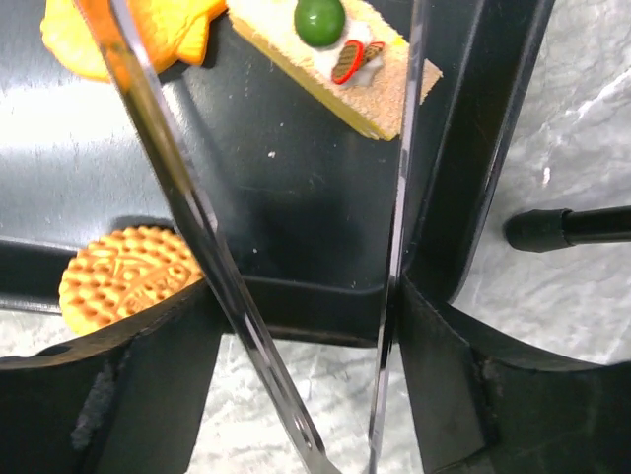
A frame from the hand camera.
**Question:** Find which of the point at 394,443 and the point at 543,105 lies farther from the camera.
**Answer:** The point at 394,443

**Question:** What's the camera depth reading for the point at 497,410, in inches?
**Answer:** ~2.4 inches

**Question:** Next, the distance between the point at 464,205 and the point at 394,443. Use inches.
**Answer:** ~5.4 inches

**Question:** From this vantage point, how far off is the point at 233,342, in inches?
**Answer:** ~7.0 inches

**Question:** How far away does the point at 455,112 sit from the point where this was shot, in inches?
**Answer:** ~6.3 inches

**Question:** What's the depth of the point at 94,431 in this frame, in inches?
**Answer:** ~2.6 inches

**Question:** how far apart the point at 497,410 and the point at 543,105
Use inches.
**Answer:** ~5.9 inches

